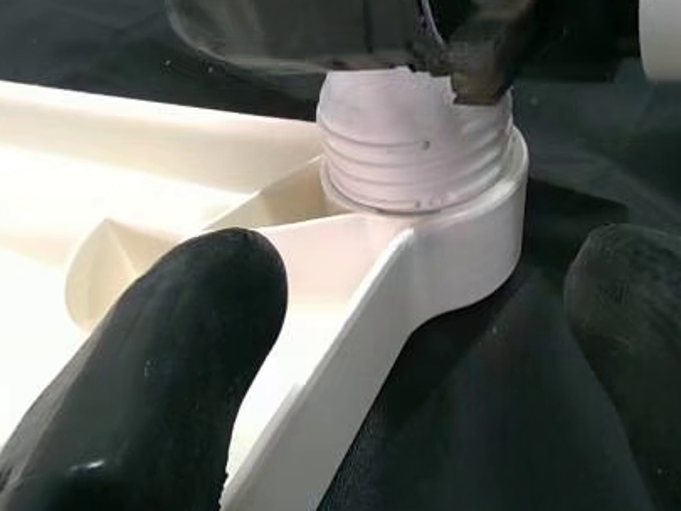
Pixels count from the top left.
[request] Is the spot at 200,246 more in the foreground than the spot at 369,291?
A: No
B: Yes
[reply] B
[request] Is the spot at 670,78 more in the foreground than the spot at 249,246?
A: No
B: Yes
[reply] A
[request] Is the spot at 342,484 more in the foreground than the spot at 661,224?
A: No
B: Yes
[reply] B
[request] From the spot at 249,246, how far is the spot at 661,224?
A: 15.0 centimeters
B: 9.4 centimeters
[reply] A
